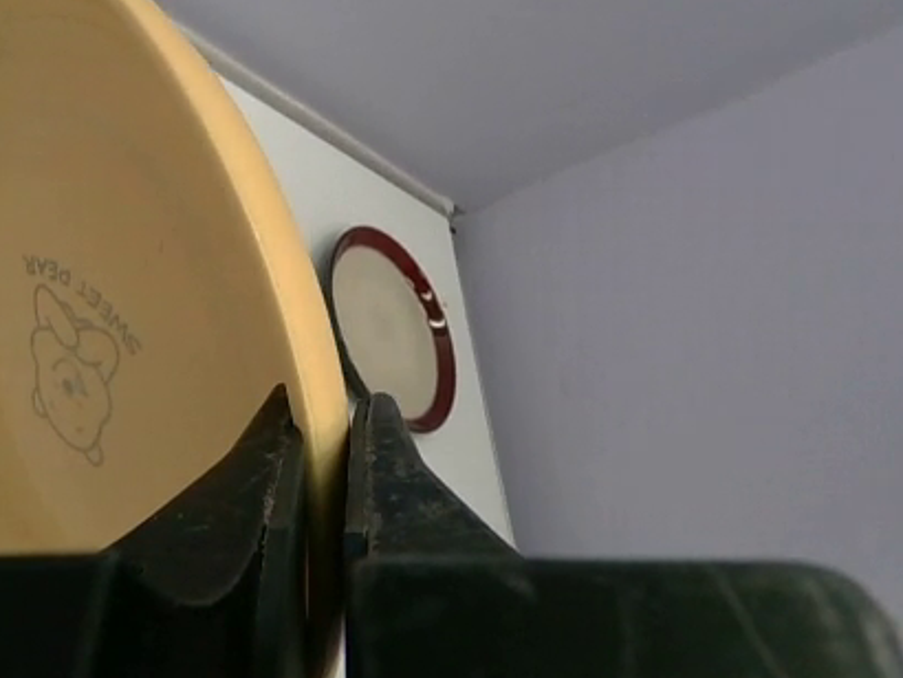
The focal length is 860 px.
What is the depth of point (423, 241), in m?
0.977
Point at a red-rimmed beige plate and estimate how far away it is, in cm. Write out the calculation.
Position in the image: (388, 313)
Edge pixels: (365, 227), (418, 432)
Size in pixels = √((418 - 365)² + (432 - 227)²) = 212 px
Physical size ≈ 20.1 cm
Depth = focal length · physical size / size in pixels = 860 · 20.1 / 212 = 81.5 cm
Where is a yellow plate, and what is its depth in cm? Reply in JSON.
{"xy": [60, 291], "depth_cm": 19.3}
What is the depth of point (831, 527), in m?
0.786
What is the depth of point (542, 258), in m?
1.034
